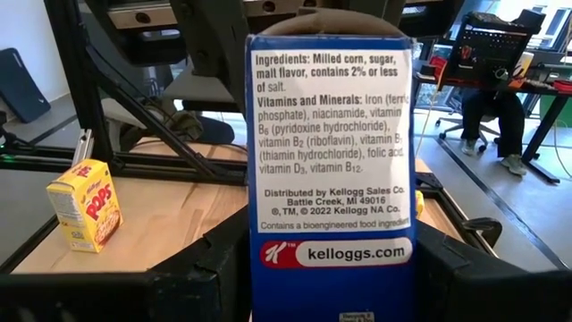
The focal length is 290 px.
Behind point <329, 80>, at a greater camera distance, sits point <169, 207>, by 19.1 inches.
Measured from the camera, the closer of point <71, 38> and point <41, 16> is point <71, 38>.
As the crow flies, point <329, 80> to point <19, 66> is 132.6 inches.
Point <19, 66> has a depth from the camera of 94.8 inches.
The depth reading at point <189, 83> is 39.4 inches.
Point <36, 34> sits 102.0 inches from the camera.
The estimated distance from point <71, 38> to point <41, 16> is 122.7 inches.
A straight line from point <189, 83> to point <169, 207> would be 23.1 inches long.
